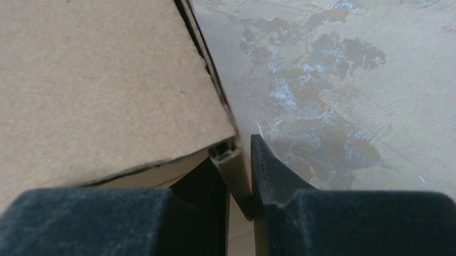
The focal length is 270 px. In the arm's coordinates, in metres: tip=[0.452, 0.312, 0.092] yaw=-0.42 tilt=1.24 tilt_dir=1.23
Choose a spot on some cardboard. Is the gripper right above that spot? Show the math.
Cardboard: at (101, 112)
Spot straight below the gripper: (241, 140)
Offset right in the picture ≈ -0.031 m
Offset up in the picture ≈ -0.005 m, ignoring height (the point only appears above the landing spot because of the viewpoint)
Picture right, in the arm's axes = (cos(yaw), sin(yaw)) = (cos(-0.42), sin(-0.42)) = (0.913, -0.408)
Picture up, in the arm's axes = (-sin(yaw), cos(yaw)) = (0.408, 0.913)
Move = offset right × picture right + offset up × picture up = -0.031 × (0.913, -0.408) + (-0.005) × (0.408, 0.913) = (-0.030, 0.008) m
Target = tip + move = (0.452, 0.312) + (-0.030, 0.008) = (0.422, 0.320) m
Distance to move = √((-0.030)² + 0.008²) = 0.031 m
Lined up (within 0.02 m)? 0.031 ≥ 0.02, so no
